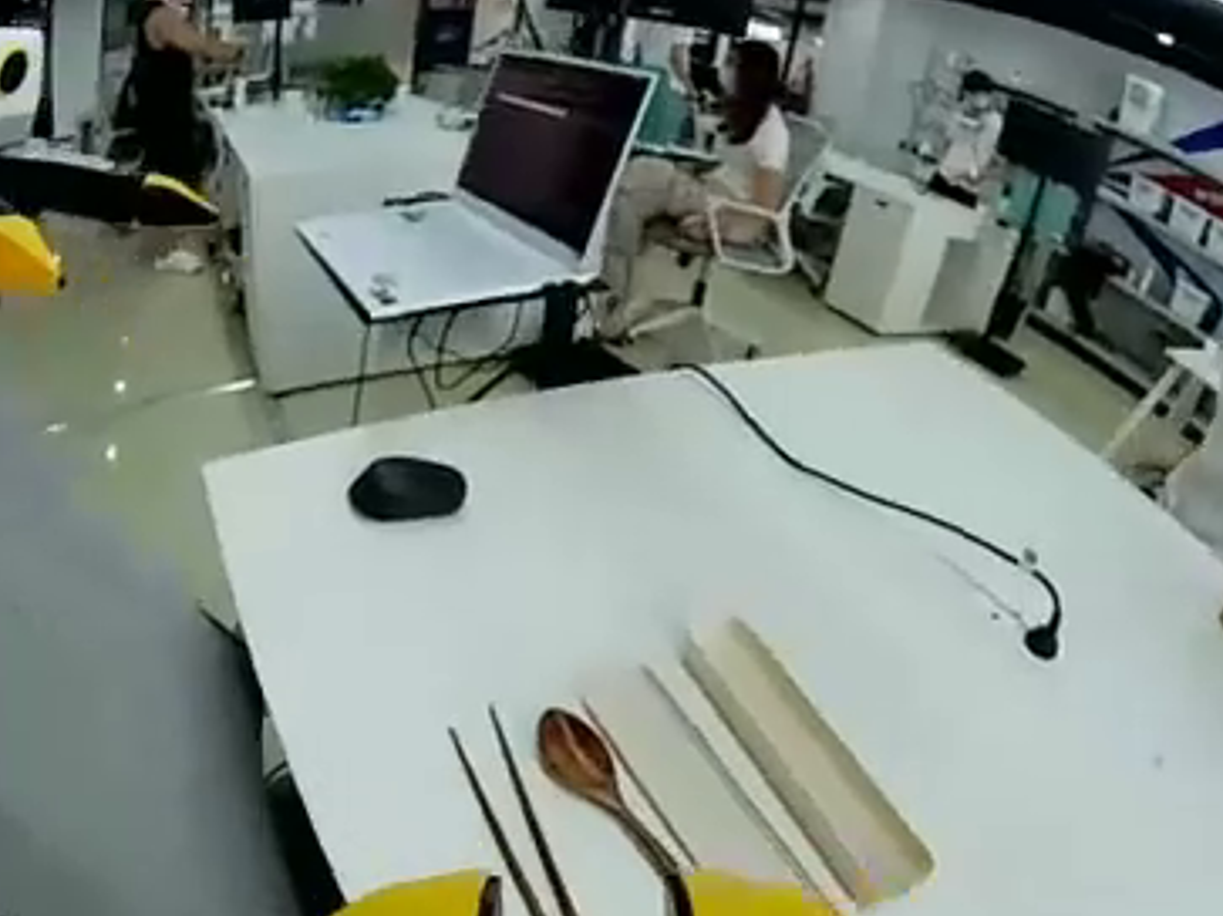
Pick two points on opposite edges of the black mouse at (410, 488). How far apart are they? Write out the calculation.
Physical size ≈ 9.8 cm
Edge pixels: (352, 488), (466, 488)
Size in pixels = 466 - 352 = 114 px
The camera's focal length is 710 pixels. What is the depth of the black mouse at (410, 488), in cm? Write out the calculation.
Distance from the camera = focal length * physical size / size in pixels = 710 * 9.8 / 114 = 61.0 cm
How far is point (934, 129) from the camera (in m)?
4.554
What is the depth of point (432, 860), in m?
0.370
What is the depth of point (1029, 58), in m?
3.910
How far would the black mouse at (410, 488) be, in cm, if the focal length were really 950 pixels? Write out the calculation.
Distance from the camera = focal length * physical size / size in pixels = 950 * 9.8 / 114 = 81.7 cm
